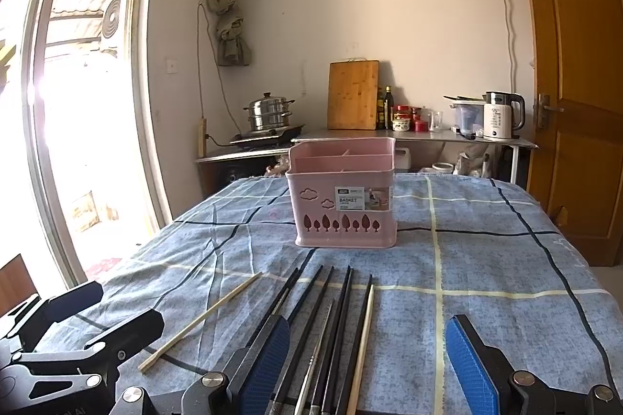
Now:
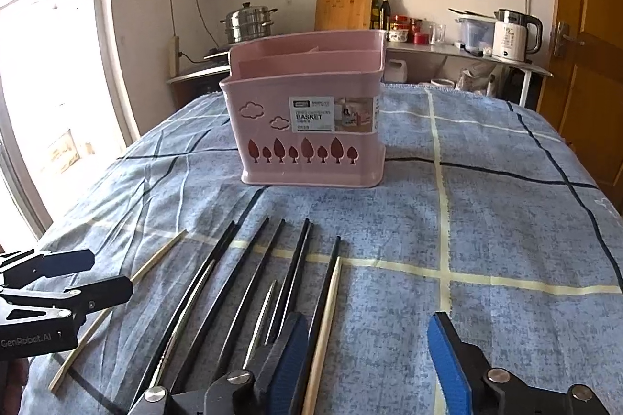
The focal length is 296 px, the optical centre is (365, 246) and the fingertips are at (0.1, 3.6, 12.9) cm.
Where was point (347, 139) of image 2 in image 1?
[373, 215]
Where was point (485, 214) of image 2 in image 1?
[466, 257]
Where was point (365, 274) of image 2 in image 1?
[389, 292]
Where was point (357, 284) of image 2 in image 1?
[385, 298]
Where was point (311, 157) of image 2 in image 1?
[348, 227]
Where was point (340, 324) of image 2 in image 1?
[376, 317]
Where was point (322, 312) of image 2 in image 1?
[365, 312]
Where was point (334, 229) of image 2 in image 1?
[367, 271]
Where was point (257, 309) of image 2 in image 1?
[322, 313]
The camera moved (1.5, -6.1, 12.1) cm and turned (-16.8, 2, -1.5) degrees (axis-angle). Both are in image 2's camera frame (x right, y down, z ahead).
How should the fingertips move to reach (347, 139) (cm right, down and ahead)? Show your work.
Match in image 1: (373, 215)
Lens distortion: small
Without the rotation = (373, 215) rotated by (16.8, -2, 1.5) degrees = (365, 122)
Parallax in x = 365 - 347 = 18 px
Pixels from centre = 365 - 365 = 0 px
Depth = (focal length * move right - pixels from centre * move ahead) / parallax = (296 * 1.5 - 0 * 12.1) / 18 = (444 - 0) / 18 = 444 / 18 = 24.7 cm
Right of the camera ~ -1.6 cm
Down from the camera ~ -9.3 cm
From the fingertips = (right, down, depth) - fingertips = (-1.6, -9.3, 24.7) - (0.1, 3.6, 12.9) = (-1.7, -12.9, 11.8) cm
Between the fingers? no
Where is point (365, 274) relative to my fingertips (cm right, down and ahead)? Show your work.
Match in image 1: (389, 292)
Lens distortion: small
Without the rotation = (389, 292) rotated by (16.8, -2, 1.5) degrees = (378, 205)
Parallax in y = 205 - 274 = -69 px
Pixels from centre = 205 - 246 = -41 px
Depth = (focal length * move down - pixels from centre * move ahead) / parallax = (296 * (-6.1) - (-41) * 12.1) / (-69) = (-1805.6 - (-496.1)) / (-69) = -1309.5 / (-69) = 19.0 cm
Right of the camera = (x - centre x) * depth / focal length = (365 - 365) * 19.0 / 296 = 0.0 cm
Down from the camera = (y - centre y) * depth / focal length = (274 - 246) * 19.0 / 296 = 1.8 cm
From the fingertips = (right, down, depth) - fingertips = (0.0, 1.8, 19.0) - (0.1, 3.6, 12.9) = (-0.1, -1.8, 6.1) cm
Between the fingers? no
